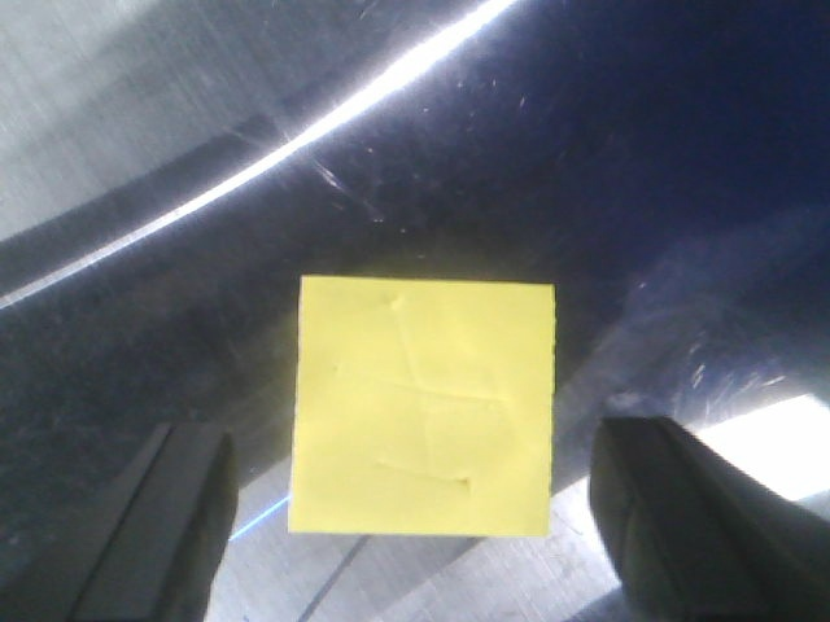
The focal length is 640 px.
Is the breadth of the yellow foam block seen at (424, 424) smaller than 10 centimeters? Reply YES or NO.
YES
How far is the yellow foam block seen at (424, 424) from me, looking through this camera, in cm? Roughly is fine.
16 centimeters
